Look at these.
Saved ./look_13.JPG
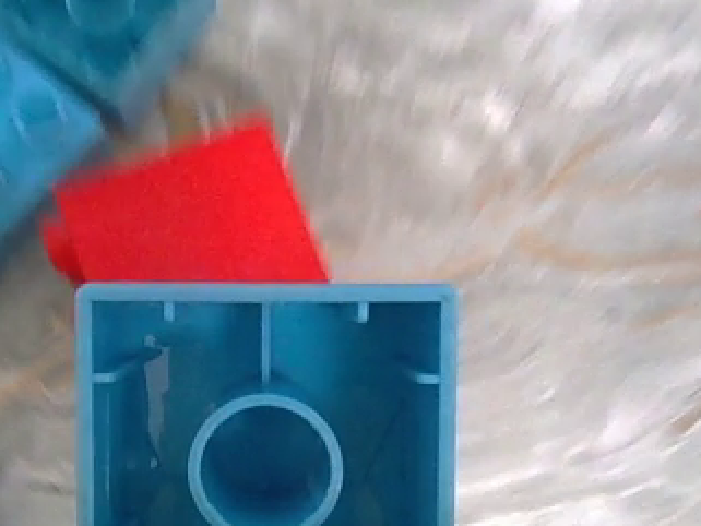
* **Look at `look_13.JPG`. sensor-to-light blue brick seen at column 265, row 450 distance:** 0.081 m
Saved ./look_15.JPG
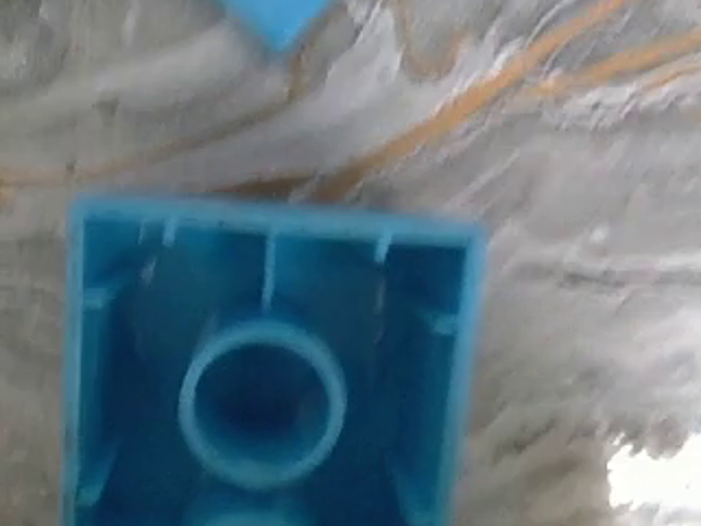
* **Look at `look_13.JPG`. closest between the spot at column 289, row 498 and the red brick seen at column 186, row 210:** the spot at column 289, row 498
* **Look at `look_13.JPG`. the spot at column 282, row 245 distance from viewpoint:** 0.144 m
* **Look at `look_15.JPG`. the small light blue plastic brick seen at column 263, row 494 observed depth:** 0.072 m
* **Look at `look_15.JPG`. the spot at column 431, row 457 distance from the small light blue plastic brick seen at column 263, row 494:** 0.015 m
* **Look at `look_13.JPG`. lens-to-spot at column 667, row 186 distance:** 0.190 m
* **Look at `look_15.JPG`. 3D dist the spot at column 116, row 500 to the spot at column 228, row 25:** 0.047 m
